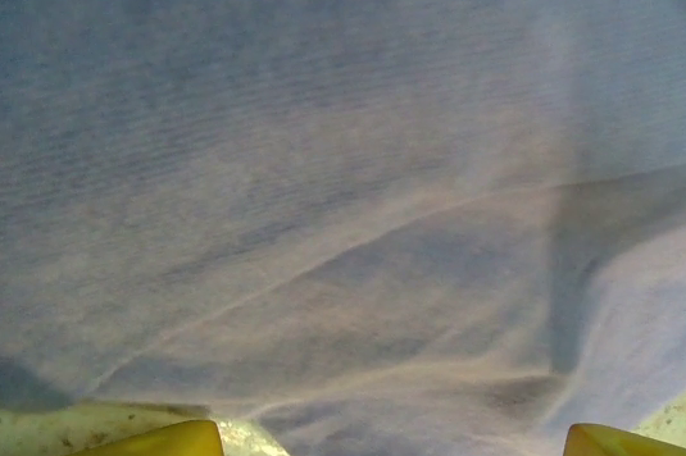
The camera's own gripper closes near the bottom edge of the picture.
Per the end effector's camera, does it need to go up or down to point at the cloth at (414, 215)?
up

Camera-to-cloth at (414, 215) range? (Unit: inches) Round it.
roughly 4in

